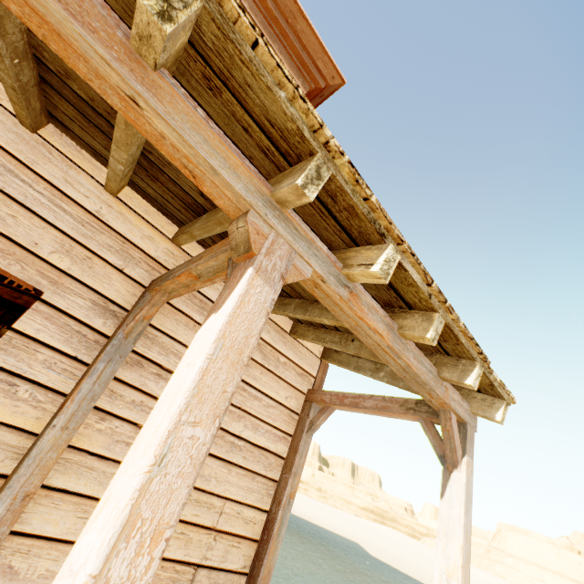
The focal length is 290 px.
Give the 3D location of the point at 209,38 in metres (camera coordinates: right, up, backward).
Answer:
(-0.29, 0.90, -1.04)

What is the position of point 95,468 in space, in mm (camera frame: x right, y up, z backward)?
(-1545, -1388, -2295)

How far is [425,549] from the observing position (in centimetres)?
5850

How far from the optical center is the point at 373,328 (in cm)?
176

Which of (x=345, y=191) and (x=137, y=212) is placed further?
(x=137, y=212)

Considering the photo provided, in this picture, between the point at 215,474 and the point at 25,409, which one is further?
the point at 215,474

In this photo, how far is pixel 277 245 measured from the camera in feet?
4.39

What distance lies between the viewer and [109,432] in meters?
2.39

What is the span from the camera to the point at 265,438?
3404mm

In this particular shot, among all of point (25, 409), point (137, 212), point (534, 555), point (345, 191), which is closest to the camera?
point (345, 191)

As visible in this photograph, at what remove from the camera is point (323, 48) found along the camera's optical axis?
473 centimetres

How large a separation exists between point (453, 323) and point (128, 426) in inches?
106

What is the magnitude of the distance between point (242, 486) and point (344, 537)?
27.2 metres

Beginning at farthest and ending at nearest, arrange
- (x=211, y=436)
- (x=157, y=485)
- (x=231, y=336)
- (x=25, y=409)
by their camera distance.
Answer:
(x=25, y=409), (x=231, y=336), (x=211, y=436), (x=157, y=485)

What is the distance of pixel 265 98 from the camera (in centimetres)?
113

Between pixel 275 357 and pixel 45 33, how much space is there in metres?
3.27

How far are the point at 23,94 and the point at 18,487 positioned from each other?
2553mm

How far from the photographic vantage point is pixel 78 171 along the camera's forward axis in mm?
2559

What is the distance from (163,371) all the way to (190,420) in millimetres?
2069

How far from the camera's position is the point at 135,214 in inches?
111

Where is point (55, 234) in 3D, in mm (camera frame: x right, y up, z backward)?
(-1924, 471, -2373)

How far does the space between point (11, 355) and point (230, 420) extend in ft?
6.37

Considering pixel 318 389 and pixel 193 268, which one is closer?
pixel 193 268
